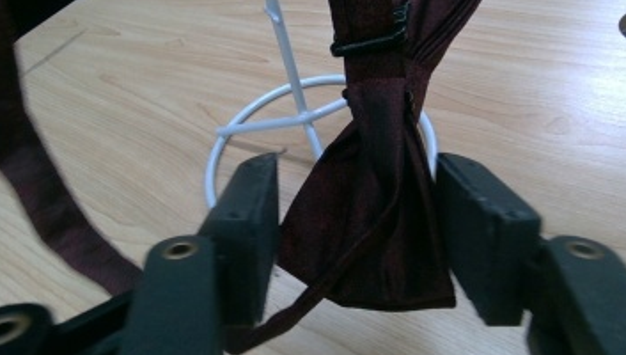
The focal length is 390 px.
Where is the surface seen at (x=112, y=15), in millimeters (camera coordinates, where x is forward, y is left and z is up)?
(403, 209, 170)

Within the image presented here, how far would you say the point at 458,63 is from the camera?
252 millimetres

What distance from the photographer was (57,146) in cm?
29.0

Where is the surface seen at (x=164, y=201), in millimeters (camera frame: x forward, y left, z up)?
(234, 89, -14)

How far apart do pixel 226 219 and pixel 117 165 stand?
221mm

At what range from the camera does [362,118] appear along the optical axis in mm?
84

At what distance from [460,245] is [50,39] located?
0.463m

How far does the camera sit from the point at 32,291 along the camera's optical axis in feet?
0.710

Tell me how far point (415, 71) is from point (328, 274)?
2.08 inches

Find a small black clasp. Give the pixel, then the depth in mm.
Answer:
[369,45], 78 mm

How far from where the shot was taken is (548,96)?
0.717 ft

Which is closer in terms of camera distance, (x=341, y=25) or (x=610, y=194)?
(x=341, y=25)

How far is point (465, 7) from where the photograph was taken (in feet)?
0.286

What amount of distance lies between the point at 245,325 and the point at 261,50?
0.875 feet

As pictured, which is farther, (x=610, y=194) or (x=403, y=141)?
(x=610, y=194)

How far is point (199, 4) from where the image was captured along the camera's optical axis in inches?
14.88

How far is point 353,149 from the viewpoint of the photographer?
93 mm

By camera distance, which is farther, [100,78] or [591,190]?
[100,78]
